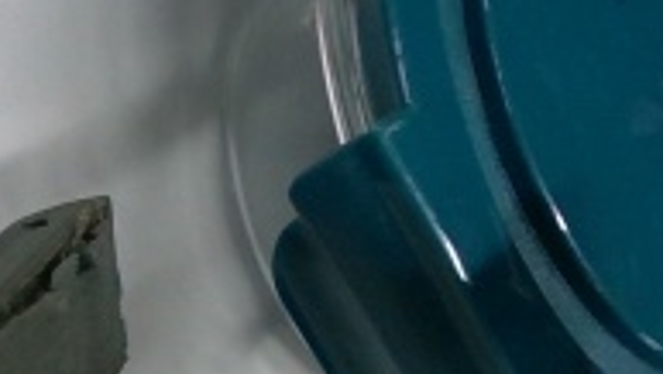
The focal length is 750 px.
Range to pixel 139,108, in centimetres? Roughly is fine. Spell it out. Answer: fifteen centimetres
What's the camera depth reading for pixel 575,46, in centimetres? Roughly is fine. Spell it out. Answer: twelve centimetres
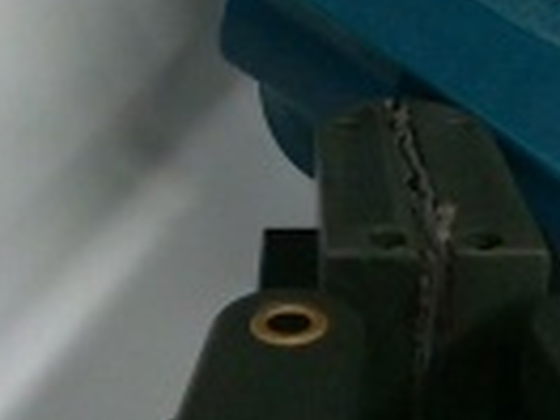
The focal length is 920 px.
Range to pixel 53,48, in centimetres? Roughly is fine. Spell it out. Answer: eighteen centimetres
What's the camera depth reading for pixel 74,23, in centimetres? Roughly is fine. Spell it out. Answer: eighteen centimetres
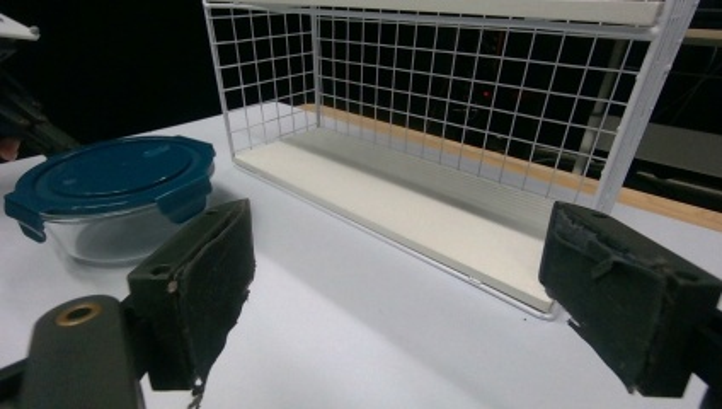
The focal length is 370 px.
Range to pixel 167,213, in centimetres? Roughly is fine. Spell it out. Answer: twenty-nine centimetres
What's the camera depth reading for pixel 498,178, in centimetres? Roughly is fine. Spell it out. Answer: forty-four centimetres
